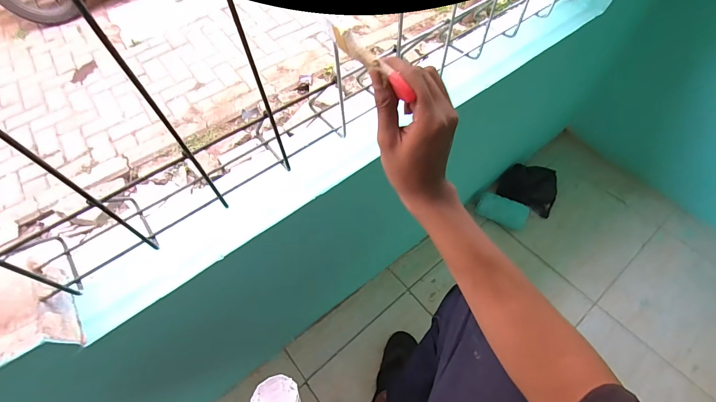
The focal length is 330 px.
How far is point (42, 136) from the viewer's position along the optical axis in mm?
1648

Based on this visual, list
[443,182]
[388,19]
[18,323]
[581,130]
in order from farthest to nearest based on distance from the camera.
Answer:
[388,19], [581,130], [18,323], [443,182]

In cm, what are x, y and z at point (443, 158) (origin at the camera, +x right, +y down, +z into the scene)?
(8.2, -4.0, 31.6)

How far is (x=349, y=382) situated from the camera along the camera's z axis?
36.39 inches

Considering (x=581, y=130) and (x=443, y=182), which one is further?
(x=581, y=130)

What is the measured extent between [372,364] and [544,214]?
801 millimetres

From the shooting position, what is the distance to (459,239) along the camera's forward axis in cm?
32.0

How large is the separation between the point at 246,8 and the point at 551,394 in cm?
253.7

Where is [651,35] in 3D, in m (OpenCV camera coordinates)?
(0.948, -0.537, 1.065)

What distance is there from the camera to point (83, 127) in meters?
1.69

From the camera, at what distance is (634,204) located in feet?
3.82

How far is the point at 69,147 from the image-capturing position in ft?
5.34

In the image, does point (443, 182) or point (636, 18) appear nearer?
point (443, 182)

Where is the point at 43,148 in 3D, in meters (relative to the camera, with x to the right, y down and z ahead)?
(-1.501, -0.253, 1.596)

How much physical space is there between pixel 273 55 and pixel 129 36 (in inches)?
36.44

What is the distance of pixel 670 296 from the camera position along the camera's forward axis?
1.01 meters

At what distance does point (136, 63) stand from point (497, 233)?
2163 millimetres

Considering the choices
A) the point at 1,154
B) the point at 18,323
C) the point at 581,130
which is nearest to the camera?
the point at 18,323

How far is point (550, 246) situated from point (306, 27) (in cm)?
185.5

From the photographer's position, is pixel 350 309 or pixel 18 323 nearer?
pixel 18 323

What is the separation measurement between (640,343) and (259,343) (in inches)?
43.13

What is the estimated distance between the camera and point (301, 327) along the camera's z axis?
99.9 centimetres

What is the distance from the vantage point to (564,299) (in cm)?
104.2
